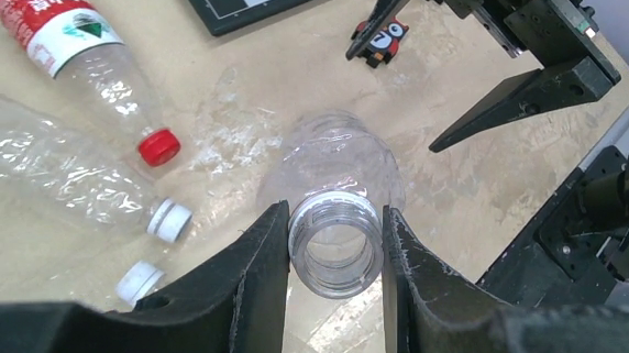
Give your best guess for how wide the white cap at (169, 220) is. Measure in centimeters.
Roughly 2.5 cm
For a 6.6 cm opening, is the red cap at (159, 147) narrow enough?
Yep
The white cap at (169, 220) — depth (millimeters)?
Roughly 337 mm
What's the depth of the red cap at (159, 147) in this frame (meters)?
Roughly 0.352 m
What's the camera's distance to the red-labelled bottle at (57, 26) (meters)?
Roughly 0.342 m
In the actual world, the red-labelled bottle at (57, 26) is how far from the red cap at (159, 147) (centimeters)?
Roughly 12.6 cm
